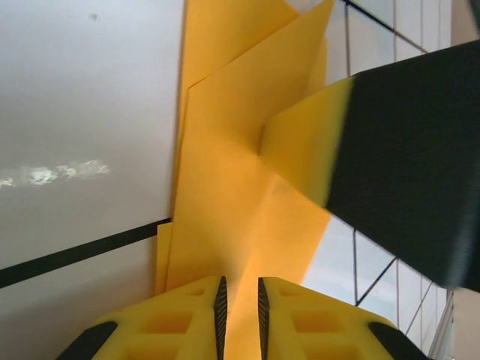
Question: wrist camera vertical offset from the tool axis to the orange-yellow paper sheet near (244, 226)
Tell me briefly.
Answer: Approximately 6 mm up.

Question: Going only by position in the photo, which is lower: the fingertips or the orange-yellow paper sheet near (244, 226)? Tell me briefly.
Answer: The fingertips are lower in the photo.

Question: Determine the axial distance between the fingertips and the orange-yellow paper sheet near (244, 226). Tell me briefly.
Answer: Around 26 mm to go.

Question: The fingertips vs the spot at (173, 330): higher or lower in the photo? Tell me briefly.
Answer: The fingertips are higher in the photo.

